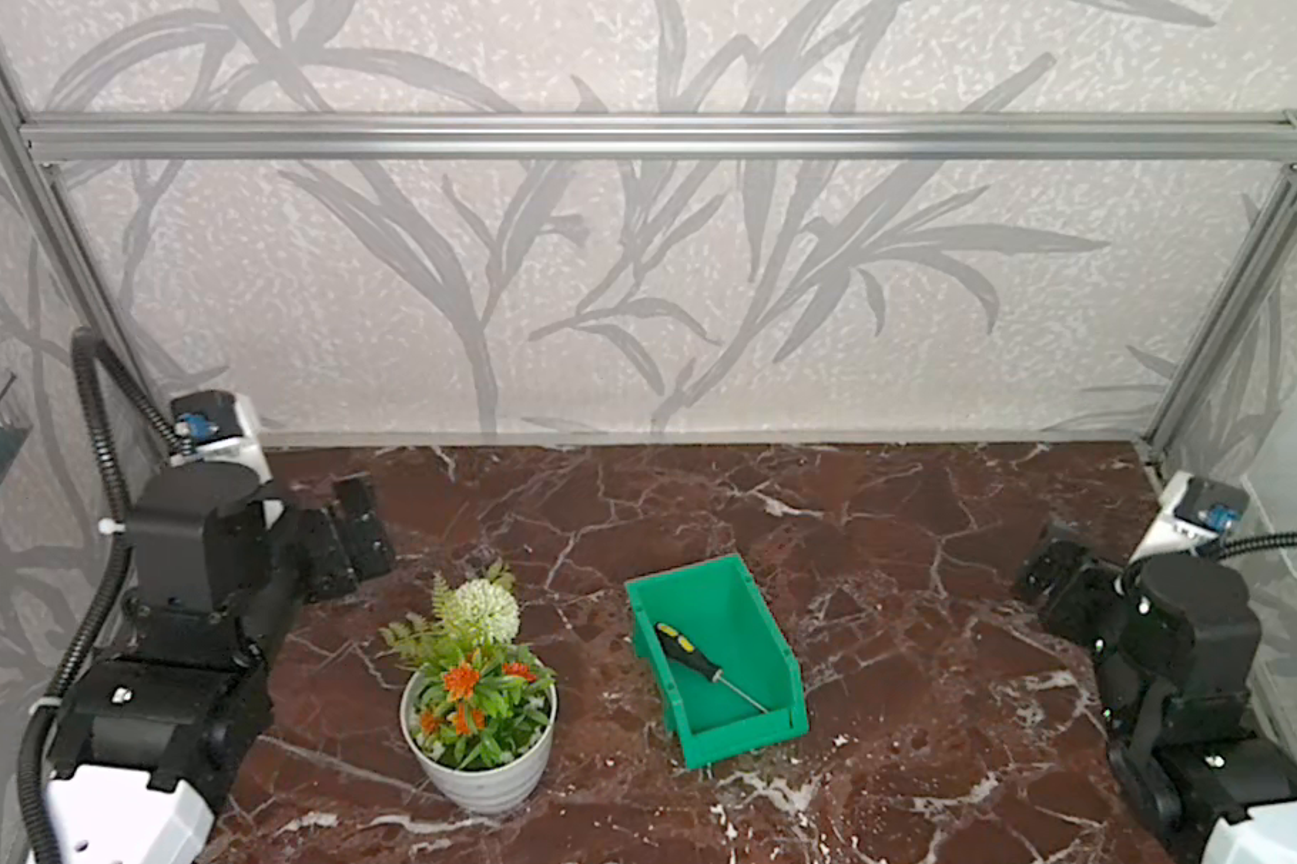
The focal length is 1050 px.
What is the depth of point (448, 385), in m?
1.22
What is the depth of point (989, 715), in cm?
101.2
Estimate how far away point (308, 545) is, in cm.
65.3
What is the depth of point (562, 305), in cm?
114.1
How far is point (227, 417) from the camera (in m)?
0.63
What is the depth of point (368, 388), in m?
1.22
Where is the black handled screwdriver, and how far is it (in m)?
(681, 646), 1.029 m
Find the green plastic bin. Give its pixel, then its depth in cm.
(713, 649), 105.3 cm
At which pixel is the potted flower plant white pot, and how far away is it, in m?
(476, 709), 0.824 m
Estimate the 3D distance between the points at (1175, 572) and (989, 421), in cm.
69.1
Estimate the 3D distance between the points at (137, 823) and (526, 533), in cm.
70.1
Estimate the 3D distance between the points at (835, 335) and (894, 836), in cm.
54.8
